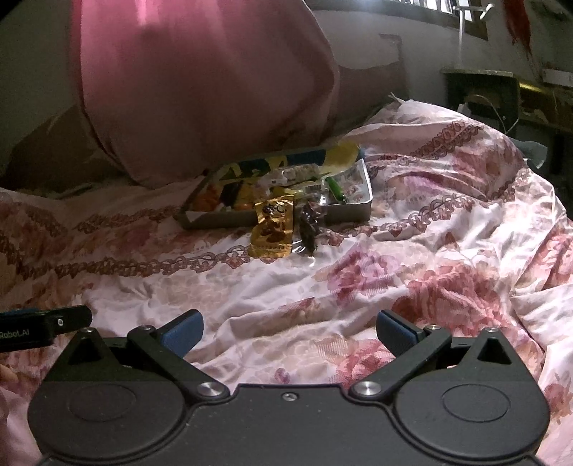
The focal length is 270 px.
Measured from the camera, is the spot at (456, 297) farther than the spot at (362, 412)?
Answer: Yes
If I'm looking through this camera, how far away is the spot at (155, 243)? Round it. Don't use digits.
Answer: Seventeen inches
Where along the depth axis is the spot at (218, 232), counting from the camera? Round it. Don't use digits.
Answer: Eighteen inches
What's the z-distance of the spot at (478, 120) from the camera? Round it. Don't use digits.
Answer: Twenty-eight inches
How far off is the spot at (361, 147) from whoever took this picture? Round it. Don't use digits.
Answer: Twenty-one inches
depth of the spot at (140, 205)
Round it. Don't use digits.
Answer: Twenty-three inches
